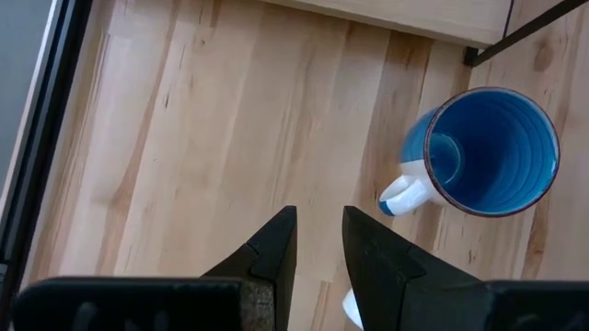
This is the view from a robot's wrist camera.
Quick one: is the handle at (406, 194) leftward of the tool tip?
no

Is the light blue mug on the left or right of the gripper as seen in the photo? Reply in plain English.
Aligning the TCP with the light blue mug requires a shift to the right.

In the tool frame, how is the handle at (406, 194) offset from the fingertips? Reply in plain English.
In the end effector's own frame, reaching the handle at (406, 194) takes a move of 7.0 centimeters right, 3.7 centimeters down and 10.2 centimeters forward.

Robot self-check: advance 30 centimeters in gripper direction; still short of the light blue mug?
no

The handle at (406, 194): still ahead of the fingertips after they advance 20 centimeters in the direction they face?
no

